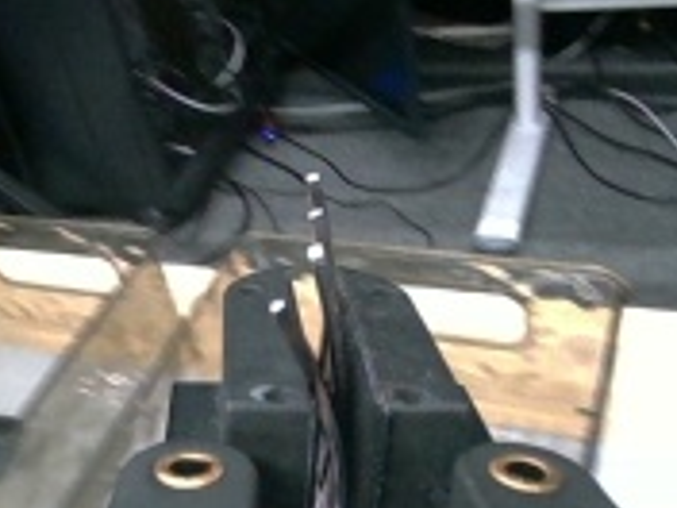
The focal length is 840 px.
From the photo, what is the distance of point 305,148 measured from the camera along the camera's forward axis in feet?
5.87

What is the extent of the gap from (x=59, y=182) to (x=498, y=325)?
1370mm

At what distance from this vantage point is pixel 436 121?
5.826 ft

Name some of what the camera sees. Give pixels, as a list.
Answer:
- thin blade (321, 232)

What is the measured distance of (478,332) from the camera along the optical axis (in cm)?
34.7

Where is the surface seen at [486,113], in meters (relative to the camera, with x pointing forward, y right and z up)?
(1.768, 0.294, 0.285)

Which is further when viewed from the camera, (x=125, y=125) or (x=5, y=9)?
(x=125, y=125)

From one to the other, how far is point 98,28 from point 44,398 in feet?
3.84

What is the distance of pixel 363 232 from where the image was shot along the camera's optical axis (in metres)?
1.54

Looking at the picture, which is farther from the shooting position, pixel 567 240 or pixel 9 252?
pixel 567 240

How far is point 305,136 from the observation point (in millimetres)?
1823

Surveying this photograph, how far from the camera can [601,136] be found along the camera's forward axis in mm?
1651

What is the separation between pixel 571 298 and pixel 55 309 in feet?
0.85

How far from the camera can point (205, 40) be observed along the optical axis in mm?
1676

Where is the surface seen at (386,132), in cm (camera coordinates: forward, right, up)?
(177.8, 9.3, 25.1)

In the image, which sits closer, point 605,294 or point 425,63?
point 605,294

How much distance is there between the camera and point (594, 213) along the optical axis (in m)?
1.49

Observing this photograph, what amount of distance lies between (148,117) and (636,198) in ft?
2.81
